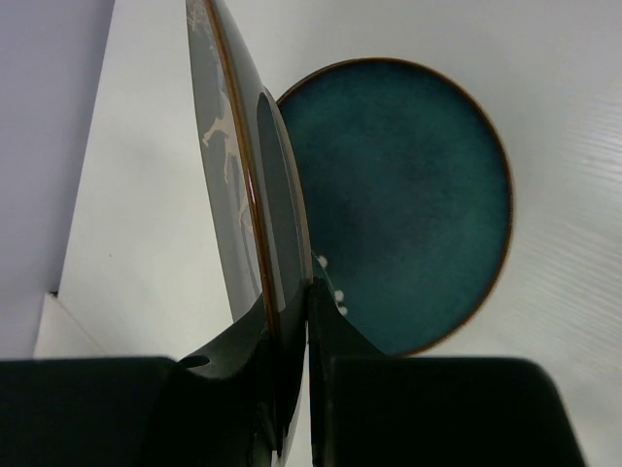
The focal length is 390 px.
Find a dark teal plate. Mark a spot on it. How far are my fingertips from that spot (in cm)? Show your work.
Where the fingertips would meet: pixel (299, 286), depth ≈ 14.9 cm
Dark teal plate: pixel (400, 158), depth ≈ 25.4 cm
Forward = object depth - fingertip depth = 25.4 - 14.9 = 10.5 cm
Right of the fingertips ≈ 6.3 cm
Down from the fingertips ≈ -7.1 cm
Distance = √(forward² + right² + down²) = √(10.5² + 6.3² + (-7.1)²) = 14.2 cm
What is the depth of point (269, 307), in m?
0.100
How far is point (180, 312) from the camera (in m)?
0.427
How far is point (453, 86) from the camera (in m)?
0.223
